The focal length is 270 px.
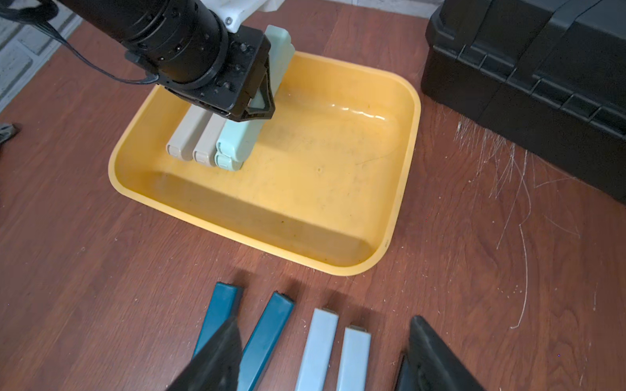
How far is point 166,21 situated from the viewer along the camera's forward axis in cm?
16.5

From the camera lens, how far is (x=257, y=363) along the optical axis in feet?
0.927

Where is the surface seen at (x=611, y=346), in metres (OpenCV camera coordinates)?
(0.323, 0.152, 0.276)

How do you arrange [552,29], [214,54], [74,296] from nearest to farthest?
[214,54]
[552,29]
[74,296]

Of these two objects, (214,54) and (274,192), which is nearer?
(214,54)

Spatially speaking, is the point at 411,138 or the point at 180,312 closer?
the point at 411,138

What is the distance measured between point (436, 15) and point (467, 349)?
14.17 inches

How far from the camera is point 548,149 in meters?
0.324

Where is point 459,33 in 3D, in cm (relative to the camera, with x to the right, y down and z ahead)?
(16.4, -16.9, 28.0)

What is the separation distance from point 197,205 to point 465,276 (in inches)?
13.97

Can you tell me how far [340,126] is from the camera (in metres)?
0.394

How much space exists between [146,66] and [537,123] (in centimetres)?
40.2

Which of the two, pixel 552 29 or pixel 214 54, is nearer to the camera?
pixel 214 54

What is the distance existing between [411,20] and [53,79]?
2.135 feet

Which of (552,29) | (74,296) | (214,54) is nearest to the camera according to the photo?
(214,54)

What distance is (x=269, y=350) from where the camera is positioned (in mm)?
286

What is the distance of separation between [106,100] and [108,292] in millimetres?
300

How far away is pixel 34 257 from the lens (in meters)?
0.375

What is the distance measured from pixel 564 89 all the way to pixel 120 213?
1.813 ft

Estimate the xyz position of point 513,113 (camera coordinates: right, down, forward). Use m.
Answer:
(0.253, -0.096, 0.316)

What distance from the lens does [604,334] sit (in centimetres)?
28.0

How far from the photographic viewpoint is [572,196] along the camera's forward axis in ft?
1.073

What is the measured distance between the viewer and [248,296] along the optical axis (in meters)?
0.331
